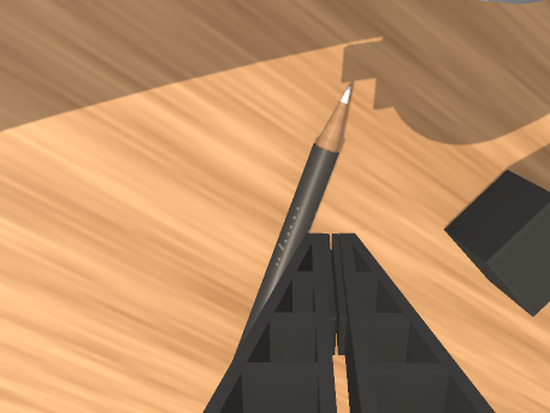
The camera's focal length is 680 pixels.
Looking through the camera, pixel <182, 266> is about 9.7 inches away.
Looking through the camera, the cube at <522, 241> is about 9.4 inches away.
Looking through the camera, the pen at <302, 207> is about 9.4 inches away.
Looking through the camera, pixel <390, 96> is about 9.6 inches away.
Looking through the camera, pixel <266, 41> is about 8.9 inches away.
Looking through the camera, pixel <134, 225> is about 9.3 inches away.
